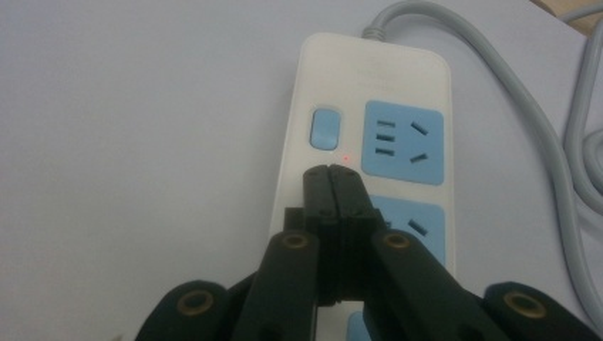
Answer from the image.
(1) Looking at the picture, what's the actual width of the small blue switch at <324, 121>?
Solution: I'd estimate 0.5 in.
(2) dist the small blue switch at <324, 121> to the power strip at <371, 112>?
Solution: The distance is about 0.8 in.
(3) Where along the depth axis is the power strip, counting from the camera?
Solution: It's roughly 5.2 in from the lens.
